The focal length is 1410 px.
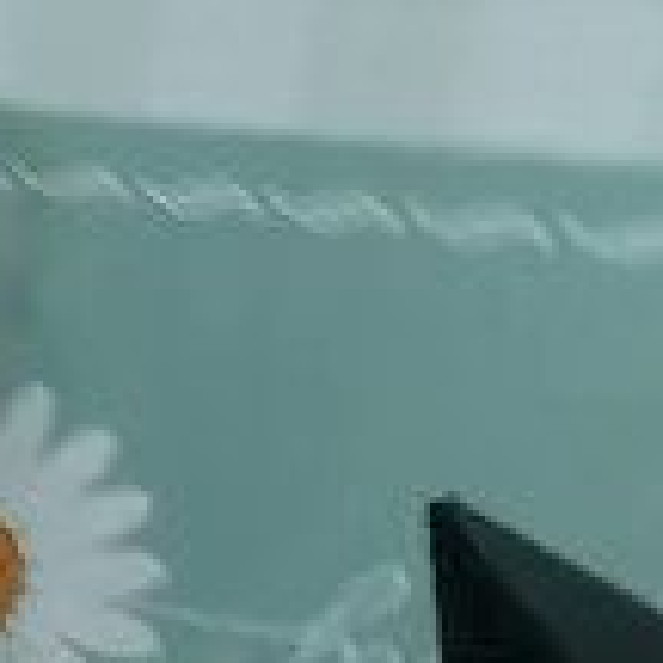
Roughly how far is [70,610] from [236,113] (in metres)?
0.151

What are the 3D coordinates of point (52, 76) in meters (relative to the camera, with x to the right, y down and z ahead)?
(-0.076, -0.069, 0.375)

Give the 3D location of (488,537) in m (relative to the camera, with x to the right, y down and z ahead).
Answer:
(0.020, 0.026, 0.184)

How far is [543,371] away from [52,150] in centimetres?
14.2

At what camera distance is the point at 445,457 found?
36.5cm

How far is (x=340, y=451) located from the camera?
372mm

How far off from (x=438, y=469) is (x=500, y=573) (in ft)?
0.636

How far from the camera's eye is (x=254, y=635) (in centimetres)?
38.8

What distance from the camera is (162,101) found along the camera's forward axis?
36.8 cm

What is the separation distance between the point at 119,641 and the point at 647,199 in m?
0.188

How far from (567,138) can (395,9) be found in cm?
5.3

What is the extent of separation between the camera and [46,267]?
38.4 cm

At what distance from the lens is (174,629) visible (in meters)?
0.395

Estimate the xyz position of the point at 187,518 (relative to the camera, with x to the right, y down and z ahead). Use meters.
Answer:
(-0.040, 0.052, 0.387)

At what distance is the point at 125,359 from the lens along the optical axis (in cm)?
38.3

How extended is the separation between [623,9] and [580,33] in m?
0.011

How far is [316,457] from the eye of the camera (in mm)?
374

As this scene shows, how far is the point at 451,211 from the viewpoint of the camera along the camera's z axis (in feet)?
1.164
